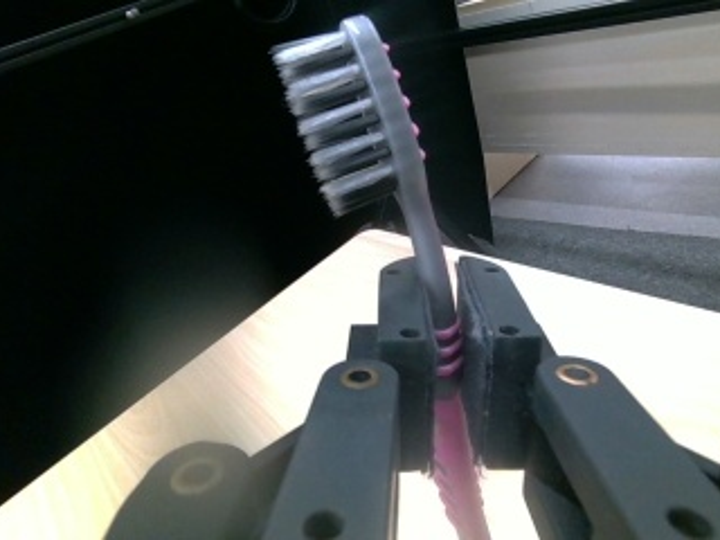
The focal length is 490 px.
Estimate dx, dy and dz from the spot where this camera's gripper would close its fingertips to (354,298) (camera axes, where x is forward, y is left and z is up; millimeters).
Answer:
(441, 22, -25)

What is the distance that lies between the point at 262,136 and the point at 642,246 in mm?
1107

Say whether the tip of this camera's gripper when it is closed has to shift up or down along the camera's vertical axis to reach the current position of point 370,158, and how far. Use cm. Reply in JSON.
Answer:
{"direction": "up", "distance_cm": 2.5}

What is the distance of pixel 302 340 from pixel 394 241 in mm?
179

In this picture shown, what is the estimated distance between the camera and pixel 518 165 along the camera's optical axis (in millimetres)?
2047

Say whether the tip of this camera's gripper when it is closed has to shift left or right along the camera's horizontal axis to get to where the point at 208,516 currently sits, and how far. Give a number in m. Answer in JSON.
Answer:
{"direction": "left", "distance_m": 0.032}

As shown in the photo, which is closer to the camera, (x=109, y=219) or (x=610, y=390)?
(x=610, y=390)

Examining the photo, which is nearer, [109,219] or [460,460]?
[460,460]

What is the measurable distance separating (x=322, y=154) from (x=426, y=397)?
44 mm

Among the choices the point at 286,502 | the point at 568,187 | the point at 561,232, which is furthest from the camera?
the point at 568,187

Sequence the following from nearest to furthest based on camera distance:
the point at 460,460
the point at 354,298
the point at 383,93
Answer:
the point at 383,93 → the point at 460,460 → the point at 354,298

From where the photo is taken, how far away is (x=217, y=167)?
1051mm

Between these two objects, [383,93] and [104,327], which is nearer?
[383,93]

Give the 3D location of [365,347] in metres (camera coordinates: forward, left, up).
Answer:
(0.084, -0.001, -0.013)

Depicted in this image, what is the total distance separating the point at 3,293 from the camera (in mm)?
939

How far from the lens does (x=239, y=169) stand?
1076mm

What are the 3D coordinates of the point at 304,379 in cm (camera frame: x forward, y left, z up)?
(47.1, 5.1, -10.4)

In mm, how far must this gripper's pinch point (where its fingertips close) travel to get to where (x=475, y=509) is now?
52

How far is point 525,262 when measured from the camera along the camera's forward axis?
60.52 inches

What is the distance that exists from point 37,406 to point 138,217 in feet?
1.418

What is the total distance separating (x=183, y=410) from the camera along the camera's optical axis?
0.504 meters

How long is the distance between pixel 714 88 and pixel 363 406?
56.30 inches

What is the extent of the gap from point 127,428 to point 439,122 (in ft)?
3.474

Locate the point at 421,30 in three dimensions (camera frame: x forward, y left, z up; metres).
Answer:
(1.176, -0.152, 0.583)

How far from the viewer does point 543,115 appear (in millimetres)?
1485

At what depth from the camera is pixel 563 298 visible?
1.402 ft

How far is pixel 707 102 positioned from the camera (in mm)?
1139
